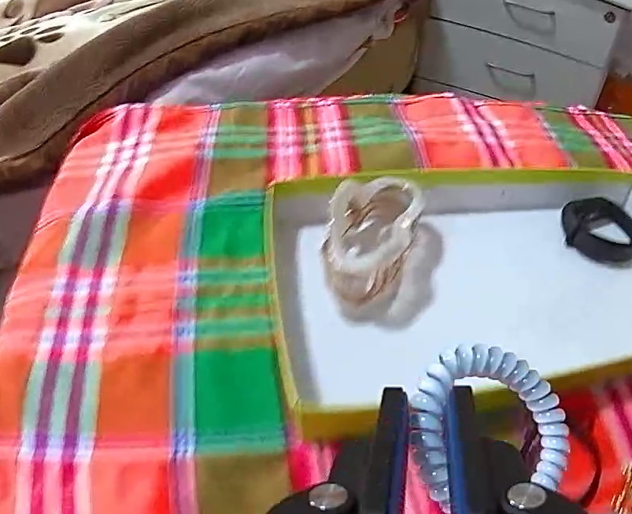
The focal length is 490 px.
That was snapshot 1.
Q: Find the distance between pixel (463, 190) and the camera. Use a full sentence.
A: From the viewpoint of this photo, pixel (463, 190) is 310 millimeters away.
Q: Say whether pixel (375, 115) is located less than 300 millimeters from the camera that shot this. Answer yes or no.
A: no
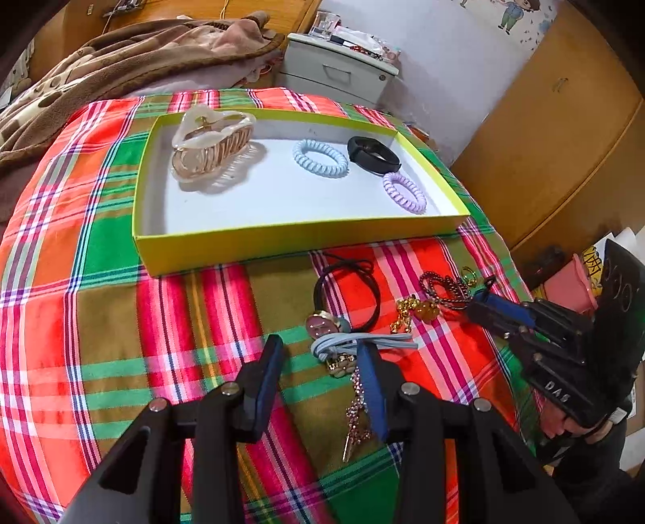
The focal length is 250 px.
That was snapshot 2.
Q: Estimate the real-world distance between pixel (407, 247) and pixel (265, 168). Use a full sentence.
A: The real-world distance between pixel (407, 247) and pixel (265, 168) is approximately 138 millimeters.
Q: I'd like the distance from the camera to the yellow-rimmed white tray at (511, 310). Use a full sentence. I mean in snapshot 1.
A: Relative to the camera, the yellow-rimmed white tray at (511, 310) sits at a depth of 260 millimeters.
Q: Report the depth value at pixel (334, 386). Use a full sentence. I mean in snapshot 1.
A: The distance from the camera to pixel (334, 386) is 228 millimeters.
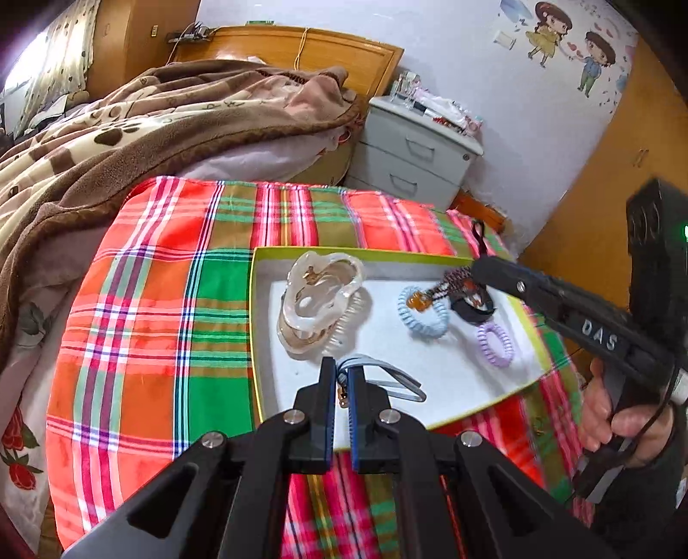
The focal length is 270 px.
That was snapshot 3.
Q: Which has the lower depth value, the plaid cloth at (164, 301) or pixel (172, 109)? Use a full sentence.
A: In the depth comparison of the plaid cloth at (164, 301) and pixel (172, 109), the closer one is the plaid cloth at (164, 301).
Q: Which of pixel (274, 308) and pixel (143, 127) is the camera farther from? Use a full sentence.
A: In this photo, of pixel (274, 308) and pixel (143, 127), the more distant one is pixel (143, 127).
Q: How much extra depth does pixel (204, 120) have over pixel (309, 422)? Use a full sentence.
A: Measured from the camera, pixel (204, 120) sits behind pixel (309, 422) by 290 millimeters.
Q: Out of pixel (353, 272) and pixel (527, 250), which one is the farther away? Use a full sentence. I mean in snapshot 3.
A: Of pixel (353, 272) and pixel (527, 250), the camera is farther from pixel (527, 250).
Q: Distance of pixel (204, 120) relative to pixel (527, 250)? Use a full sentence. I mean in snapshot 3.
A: The distance separating pixel (527, 250) and pixel (204, 120) is roughly 1557 millimeters.
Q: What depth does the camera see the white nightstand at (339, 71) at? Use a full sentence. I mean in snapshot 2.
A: Seen from the camera, the white nightstand at (339, 71) lies at a depth of 640 millimeters.
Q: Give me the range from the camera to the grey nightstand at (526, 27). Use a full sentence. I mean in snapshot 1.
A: Judging by eye, the grey nightstand at (526, 27) is 809 millimeters from the camera.
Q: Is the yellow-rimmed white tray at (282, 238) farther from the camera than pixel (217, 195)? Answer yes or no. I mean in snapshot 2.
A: no
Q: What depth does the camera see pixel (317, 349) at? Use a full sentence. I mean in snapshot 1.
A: Pixel (317, 349) has a depth from the camera of 243 millimeters.
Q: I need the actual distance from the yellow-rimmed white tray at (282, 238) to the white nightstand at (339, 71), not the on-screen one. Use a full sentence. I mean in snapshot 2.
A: From the yellow-rimmed white tray at (282, 238) to the white nightstand at (339, 71) it is 863 millimeters.
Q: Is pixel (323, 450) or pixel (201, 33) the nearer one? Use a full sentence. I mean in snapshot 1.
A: Comparing pixel (323, 450) with pixel (201, 33), the nearer to the camera is pixel (323, 450).
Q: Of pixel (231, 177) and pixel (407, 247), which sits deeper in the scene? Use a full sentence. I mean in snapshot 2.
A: Between pixel (231, 177) and pixel (407, 247), the object deeper in the scene is pixel (407, 247).
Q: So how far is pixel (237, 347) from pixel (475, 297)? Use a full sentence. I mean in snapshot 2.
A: The straight-line distance between pixel (237, 347) and pixel (475, 297) is 179 millimeters.
